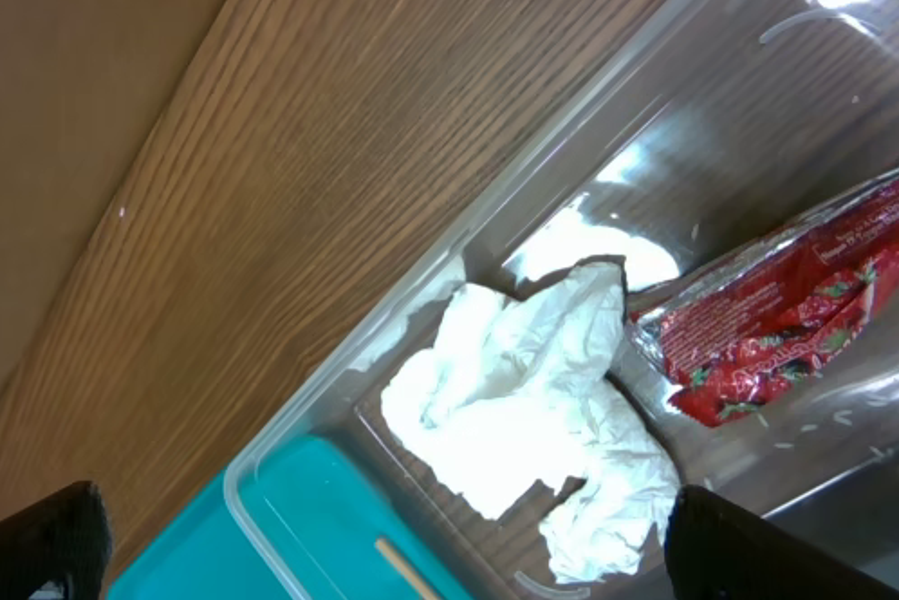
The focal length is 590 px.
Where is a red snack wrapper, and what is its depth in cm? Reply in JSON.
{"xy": [773, 309], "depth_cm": 21.1}
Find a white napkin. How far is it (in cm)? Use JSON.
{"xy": [504, 409], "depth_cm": 25.9}
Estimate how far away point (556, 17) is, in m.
0.245
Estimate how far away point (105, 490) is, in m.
0.449
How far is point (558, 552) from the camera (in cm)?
28.6
